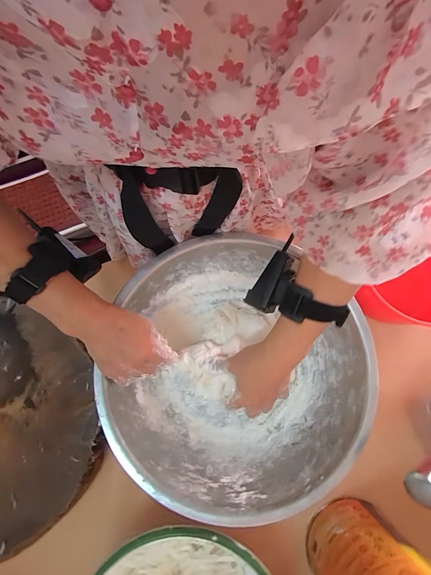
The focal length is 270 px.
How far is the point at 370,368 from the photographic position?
0.329 meters

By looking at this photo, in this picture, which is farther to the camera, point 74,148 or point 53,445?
point 53,445

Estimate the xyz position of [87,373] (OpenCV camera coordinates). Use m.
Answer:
(-0.189, 0.128, 0.395)

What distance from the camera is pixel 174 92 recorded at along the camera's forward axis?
16.3cm

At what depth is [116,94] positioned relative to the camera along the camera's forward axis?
0.538 ft

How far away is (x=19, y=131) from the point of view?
179mm

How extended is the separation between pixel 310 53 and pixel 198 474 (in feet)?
1.370

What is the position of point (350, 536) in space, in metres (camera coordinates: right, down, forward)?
(0.162, 0.299, 0.311)

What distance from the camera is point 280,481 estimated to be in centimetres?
32.3

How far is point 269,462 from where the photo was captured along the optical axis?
1.185ft

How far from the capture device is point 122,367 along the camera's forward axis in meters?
0.298

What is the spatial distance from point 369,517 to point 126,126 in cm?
49.9

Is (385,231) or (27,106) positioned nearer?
(27,106)

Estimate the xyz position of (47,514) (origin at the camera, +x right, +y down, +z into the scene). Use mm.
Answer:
(-222, 300, 346)

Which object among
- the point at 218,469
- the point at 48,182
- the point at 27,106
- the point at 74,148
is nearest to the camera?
the point at 27,106

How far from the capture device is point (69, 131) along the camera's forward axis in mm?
178

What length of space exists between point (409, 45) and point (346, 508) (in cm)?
47.8

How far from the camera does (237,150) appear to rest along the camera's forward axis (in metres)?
0.188

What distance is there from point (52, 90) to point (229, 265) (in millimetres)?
301

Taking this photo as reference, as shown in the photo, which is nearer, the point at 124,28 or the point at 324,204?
the point at 124,28

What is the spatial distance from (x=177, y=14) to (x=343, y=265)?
192mm

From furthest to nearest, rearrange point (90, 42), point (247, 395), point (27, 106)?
point (247, 395), point (27, 106), point (90, 42)

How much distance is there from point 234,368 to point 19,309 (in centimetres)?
34.6
